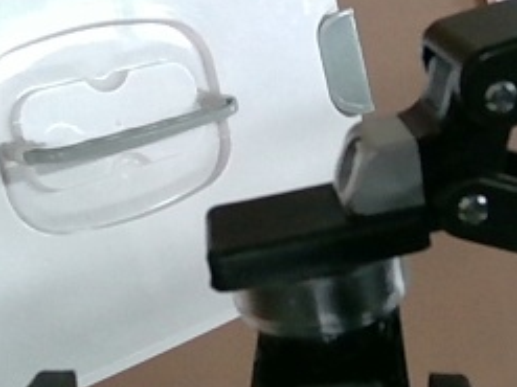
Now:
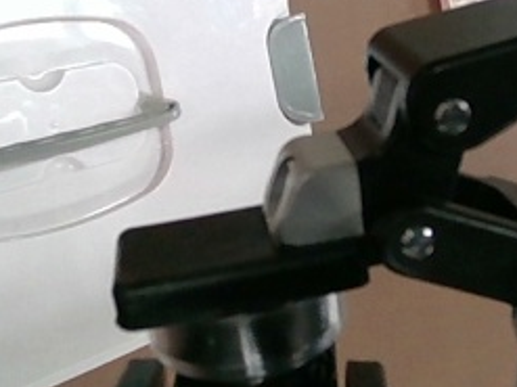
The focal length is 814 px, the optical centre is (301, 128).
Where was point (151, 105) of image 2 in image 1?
[210, 101]
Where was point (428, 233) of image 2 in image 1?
[482, 201]
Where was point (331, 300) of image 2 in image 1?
[396, 264]
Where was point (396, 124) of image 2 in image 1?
[451, 105]
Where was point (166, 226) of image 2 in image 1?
[248, 203]
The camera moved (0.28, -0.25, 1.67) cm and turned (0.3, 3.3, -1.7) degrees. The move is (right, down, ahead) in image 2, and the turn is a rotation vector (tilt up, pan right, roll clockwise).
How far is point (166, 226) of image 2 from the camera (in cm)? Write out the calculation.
In image 1: (248, 203)
Lens distortion: small
With the camera's turn undone = (248, 203) rotated by (-0.3, -3.3, 1.7) degrees = (198, 205)
Parallax in x = 198 - 166 = 32 px
Pixels from centre = 198 - 301 = -103 px
Depth = (focal length × move right - pixels from centre × move ahead) / parallax = (814 × 0.28 - (-103) × 1.67) / 32 = (227.92 - (-172.01)) / 32 = 399.93 / 32 = 12.5 cm
